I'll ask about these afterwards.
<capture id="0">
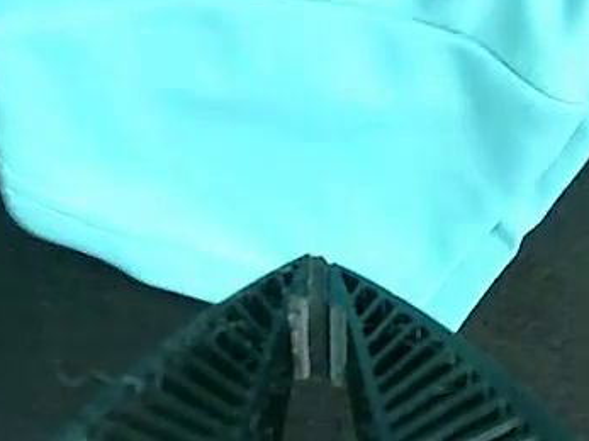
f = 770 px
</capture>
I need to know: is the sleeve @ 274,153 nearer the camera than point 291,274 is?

No

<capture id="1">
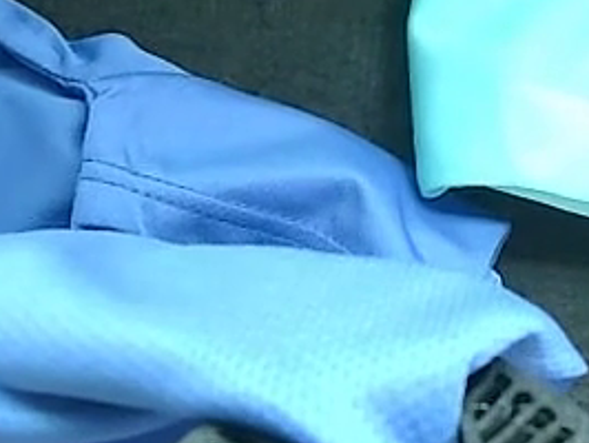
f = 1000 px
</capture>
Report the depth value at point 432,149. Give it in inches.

11.1 inches

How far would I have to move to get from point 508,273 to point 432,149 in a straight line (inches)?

1.9 inches

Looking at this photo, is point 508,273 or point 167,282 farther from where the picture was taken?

Point 508,273

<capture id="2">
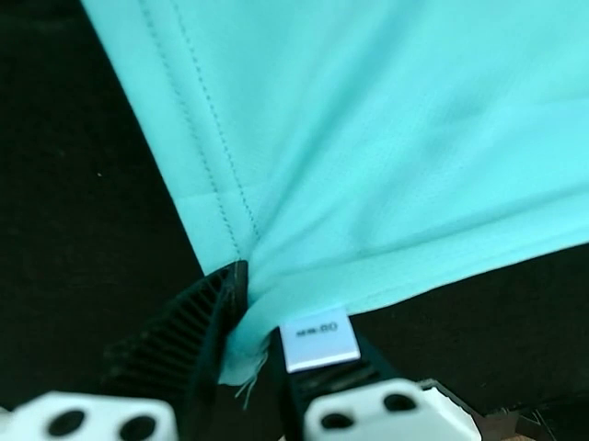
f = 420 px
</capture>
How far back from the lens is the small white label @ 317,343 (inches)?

3.7 inches

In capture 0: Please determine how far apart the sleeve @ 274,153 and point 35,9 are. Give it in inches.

2.7 inches

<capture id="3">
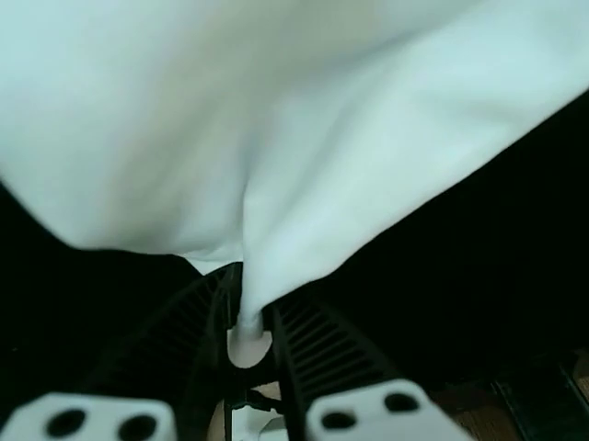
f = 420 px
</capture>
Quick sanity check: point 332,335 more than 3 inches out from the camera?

Yes

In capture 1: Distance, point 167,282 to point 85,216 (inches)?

6.1 inches

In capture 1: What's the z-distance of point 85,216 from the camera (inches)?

10.9 inches

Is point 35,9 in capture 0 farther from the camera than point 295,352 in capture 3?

Yes

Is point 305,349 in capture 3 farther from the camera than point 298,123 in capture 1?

No

